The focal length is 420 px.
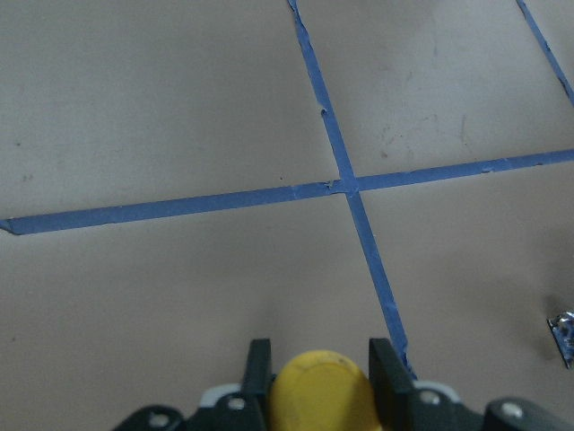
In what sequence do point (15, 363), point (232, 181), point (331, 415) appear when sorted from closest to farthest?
point (331, 415)
point (15, 363)
point (232, 181)

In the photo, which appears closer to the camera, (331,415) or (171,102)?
(331,415)

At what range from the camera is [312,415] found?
12.7 centimetres

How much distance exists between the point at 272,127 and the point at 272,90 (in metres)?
0.03

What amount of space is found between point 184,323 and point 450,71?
0.929 ft

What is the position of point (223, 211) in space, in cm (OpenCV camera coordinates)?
(-3.9, -0.2, 25.0)

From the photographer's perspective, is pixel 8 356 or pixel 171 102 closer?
pixel 8 356

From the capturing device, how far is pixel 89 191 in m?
0.23

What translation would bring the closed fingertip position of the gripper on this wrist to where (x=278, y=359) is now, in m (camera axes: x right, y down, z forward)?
(-0.017, 0.020, 0.065)

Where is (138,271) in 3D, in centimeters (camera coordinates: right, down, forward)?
(-8.1, 3.0, 22.5)

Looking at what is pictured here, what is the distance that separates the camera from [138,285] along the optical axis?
0.22m

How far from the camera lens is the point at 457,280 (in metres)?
0.27

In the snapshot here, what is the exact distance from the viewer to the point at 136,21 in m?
0.29

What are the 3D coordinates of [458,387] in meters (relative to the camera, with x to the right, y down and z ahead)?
(0.099, 0.100, 0.243)

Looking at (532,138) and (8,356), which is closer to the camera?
(8,356)

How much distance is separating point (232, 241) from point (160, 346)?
6.8cm

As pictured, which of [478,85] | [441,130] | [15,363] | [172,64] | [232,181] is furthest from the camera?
[478,85]

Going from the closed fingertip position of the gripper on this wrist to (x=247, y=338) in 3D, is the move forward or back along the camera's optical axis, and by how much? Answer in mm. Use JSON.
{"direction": "forward", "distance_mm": 66}

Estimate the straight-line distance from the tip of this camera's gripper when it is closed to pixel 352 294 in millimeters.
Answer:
93

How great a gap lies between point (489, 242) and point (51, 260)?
27.0 cm

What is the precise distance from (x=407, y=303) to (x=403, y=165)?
9.7 centimetres

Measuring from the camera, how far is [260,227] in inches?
9.90

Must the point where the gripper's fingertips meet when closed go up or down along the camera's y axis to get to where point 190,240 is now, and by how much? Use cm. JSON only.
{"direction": "up", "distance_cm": 4.4}

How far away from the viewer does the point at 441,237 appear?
0.914 feet

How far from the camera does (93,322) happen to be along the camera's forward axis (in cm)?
21.1

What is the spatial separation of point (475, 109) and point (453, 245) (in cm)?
12.2

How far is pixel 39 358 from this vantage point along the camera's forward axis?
0.20 m
